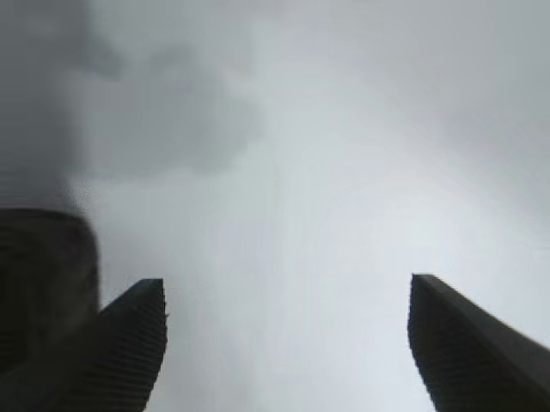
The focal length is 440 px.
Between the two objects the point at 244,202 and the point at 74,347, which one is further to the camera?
the point at 244,202

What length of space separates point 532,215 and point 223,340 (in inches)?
8.97

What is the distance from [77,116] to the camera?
0.30m

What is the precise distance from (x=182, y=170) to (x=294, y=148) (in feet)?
0.26

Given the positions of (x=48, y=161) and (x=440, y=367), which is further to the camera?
(x=48, y=161)

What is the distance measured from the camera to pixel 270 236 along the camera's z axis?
306 millimetres

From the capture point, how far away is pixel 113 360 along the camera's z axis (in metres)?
0.09

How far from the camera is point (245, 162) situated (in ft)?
0.99

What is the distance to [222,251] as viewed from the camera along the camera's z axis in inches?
12.08

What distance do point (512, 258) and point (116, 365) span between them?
286 millimetres

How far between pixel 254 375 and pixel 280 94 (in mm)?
197

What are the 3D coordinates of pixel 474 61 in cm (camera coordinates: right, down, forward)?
(13.0, -9.0, 29.5)

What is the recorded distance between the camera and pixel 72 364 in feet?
0.26

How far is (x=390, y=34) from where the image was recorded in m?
0.29

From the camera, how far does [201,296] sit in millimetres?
309

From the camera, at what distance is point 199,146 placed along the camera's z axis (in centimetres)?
30.0

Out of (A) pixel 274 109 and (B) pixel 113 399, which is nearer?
(B) pixel 113 399

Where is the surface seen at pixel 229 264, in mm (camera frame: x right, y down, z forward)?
(-33, 48, 307)

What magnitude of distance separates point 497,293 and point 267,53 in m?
0.23

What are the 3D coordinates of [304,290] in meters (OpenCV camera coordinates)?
(0.019, 0.066, 0.309)

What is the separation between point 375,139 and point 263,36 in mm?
102
